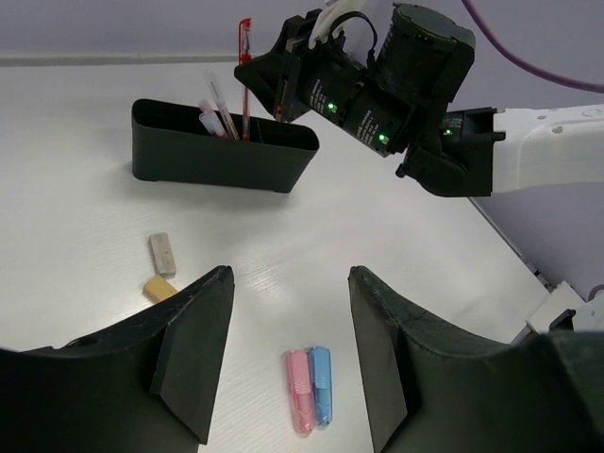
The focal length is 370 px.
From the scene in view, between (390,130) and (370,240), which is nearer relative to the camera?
(390,130)

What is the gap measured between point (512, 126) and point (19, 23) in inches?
25.48

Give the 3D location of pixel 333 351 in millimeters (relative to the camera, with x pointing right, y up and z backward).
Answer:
(36, -148, -456)

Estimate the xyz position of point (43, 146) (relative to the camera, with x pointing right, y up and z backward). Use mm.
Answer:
(-326, 106, -456)

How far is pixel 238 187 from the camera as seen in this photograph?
53.7cm

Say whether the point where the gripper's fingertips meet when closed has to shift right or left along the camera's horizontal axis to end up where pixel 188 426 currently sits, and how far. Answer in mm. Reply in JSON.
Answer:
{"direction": "left", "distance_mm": 24}

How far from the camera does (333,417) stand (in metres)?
0.411

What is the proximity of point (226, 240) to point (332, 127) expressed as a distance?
354mm

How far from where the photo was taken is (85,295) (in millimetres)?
379

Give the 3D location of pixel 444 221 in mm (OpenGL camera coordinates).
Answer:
(264, 20, -695)

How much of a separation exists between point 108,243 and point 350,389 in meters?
0.329

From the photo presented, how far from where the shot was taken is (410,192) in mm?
701

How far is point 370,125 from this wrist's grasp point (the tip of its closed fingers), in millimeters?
222

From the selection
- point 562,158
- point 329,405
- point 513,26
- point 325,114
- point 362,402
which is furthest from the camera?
point 513,26

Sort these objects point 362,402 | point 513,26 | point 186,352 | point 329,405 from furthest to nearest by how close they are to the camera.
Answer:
point 513,26
point 362,402
point 329,405
point 186,352

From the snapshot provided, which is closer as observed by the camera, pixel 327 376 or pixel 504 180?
pixel 504 180

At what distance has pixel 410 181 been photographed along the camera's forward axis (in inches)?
28.38

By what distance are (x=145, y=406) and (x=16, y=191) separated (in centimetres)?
45.8

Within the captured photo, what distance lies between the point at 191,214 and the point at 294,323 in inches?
7.66

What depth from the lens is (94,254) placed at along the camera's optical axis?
0.406 metres

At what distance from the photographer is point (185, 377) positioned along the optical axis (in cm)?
9.1

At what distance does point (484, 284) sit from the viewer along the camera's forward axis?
0.640 meters

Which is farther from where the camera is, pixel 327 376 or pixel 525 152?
pixel 327 376

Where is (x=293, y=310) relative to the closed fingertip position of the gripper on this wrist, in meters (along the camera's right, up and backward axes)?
(-0.009, -0.083, -0.316)

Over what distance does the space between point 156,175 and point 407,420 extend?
18.82 inches

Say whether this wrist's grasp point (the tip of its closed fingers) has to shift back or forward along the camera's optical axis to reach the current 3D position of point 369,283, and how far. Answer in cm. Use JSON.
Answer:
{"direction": "back", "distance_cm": 3.3}

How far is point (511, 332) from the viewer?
600 mm
